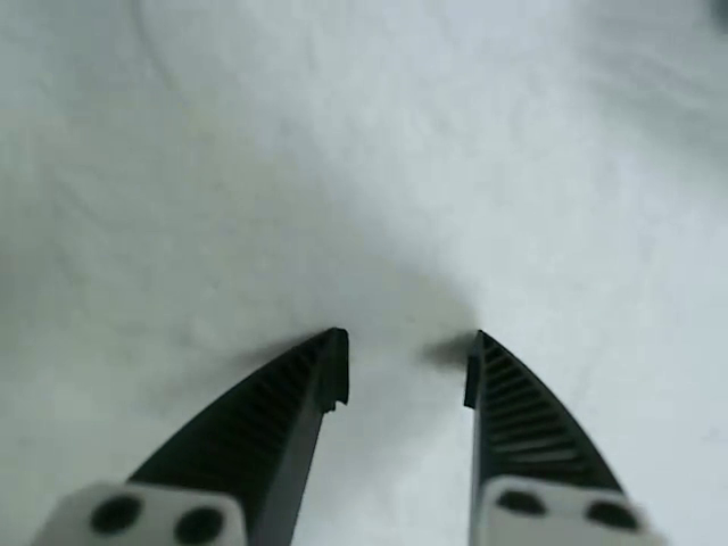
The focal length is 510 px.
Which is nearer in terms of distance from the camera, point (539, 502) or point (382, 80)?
point (539, 502)

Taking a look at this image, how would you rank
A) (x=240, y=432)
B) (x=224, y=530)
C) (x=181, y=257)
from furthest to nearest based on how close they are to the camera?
(x=181, y=257) > (x=240, y=432) > (x=224, y=530)

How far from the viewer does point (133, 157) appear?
11.1 centimetres

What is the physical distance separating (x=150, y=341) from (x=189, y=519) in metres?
0.056

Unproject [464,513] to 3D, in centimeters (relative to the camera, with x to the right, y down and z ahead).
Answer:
(2.3, 6.2, 13.4)

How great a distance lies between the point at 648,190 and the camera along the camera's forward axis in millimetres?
120

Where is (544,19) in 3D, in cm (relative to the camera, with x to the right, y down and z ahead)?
(3.6, -5.4, 11.0)

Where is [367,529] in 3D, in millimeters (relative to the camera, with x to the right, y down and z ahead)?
(-2, 65, 131)

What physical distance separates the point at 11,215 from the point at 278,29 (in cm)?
6.9

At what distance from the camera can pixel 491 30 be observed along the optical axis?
11.0 centimetres

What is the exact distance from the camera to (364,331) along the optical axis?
123 mm

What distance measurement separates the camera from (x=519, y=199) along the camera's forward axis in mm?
119

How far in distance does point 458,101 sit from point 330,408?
0.250 feet

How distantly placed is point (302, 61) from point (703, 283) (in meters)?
0.108

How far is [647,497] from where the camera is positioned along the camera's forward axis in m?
0.137

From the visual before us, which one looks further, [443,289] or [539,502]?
[443,289]

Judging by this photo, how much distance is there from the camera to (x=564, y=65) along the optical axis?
11.3cm

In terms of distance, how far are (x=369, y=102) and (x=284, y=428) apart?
0.070m

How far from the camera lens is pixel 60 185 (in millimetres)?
110

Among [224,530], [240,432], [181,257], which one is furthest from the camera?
[181,257]

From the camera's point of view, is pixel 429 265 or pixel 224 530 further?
pixel 429 265

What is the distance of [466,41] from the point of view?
0.361 feet

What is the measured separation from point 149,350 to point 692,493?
144 mm
